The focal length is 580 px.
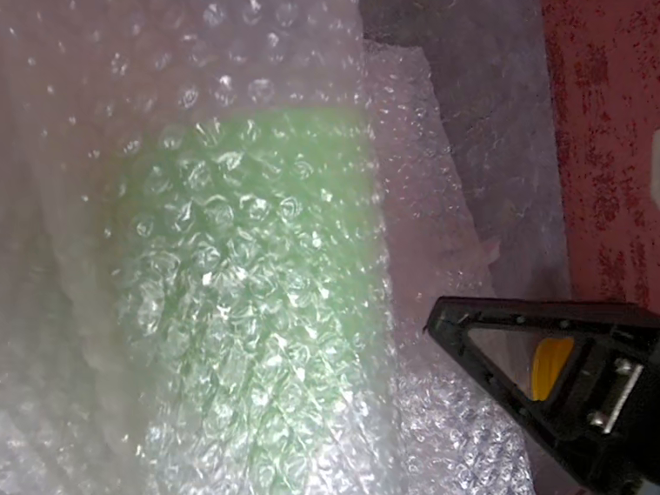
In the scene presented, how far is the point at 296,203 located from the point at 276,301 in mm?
24

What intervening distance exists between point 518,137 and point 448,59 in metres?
0.139

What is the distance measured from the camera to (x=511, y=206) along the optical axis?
1.883ft

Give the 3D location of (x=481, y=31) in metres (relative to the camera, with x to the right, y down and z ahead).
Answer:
(0.125, -0.175, 0.552)

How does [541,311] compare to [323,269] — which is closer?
[323,269]

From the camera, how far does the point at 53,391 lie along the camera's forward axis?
0.178 m

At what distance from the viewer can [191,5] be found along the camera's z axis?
0.141 meters

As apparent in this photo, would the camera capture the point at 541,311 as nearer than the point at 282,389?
No

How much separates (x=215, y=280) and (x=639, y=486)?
16.2 centimetres

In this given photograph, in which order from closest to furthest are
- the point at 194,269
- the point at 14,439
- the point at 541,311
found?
the point at 194,269, the point at 14,439, the point at 541,311

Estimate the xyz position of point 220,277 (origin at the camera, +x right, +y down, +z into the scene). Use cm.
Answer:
(-2.9, 0.7, 14.6)

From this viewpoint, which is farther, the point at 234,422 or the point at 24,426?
the point at 24,426

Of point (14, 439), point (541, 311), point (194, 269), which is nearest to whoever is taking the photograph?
point (194, 269)

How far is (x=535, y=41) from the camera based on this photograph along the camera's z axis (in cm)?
65.8

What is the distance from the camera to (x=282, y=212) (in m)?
0.150

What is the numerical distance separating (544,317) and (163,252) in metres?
0.163

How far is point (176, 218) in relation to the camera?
5.62 inches

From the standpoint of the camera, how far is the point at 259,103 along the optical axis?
14.6cm

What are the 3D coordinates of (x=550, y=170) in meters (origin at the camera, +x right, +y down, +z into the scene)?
(0.219, -0.073, 0.660)

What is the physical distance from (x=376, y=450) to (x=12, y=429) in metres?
0.112

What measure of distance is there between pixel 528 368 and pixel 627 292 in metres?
0.471

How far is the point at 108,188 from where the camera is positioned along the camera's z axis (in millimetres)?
146

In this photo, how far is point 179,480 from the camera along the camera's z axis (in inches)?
5.78
